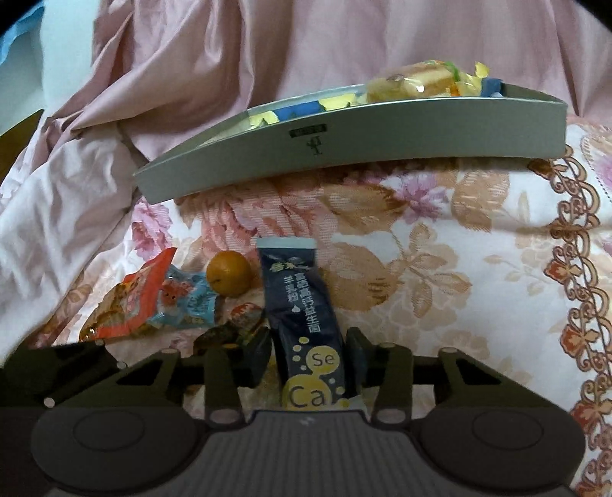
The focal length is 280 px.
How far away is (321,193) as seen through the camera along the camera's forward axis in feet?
0.656

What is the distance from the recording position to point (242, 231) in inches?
9.70

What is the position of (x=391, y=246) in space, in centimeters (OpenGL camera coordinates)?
(5.8, 1.2, -19.4)

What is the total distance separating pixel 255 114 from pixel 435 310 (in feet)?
1.275

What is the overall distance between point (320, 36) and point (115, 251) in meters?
0.480

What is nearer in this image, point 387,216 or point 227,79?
point 387,216

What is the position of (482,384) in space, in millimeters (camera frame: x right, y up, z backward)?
(51, -36, -66)

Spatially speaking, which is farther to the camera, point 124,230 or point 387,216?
point 124,230

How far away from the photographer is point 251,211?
233 mm

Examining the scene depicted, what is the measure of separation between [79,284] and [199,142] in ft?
0.817

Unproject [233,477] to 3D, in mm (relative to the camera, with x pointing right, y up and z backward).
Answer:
(-13, -37, -37)

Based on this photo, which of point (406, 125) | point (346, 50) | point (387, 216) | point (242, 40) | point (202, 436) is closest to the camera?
point (202, 436)

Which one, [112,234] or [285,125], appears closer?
[285,125]

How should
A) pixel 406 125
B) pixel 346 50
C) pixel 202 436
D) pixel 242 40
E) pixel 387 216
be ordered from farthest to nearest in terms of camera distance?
1. pixel 346 50
2. pixel 242 40
3. pixel 387 216
4. pixel 406 125
5. pixel 202 436

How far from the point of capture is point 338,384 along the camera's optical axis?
11.0 centimetres

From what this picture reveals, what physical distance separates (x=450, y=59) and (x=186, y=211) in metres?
0.452

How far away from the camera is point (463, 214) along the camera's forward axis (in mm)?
161

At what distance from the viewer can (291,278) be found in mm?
147

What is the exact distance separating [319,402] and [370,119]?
0.144 meters

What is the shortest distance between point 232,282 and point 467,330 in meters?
0.160

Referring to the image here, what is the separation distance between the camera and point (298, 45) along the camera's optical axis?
0.389 m

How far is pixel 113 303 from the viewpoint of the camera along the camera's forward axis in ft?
0.677

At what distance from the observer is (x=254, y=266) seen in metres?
0.228
